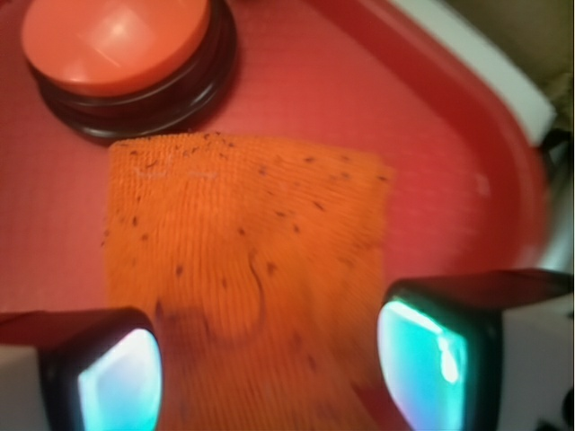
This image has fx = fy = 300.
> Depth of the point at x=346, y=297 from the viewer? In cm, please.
10.7 centimetres.
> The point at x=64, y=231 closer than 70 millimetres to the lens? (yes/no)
No.
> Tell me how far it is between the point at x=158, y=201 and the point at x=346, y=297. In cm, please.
7.6 centimetres.
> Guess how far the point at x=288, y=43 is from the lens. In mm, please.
134 millimetres.
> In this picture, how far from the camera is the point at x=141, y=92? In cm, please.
10.1 centimetres.
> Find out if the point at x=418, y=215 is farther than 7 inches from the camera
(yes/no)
No.
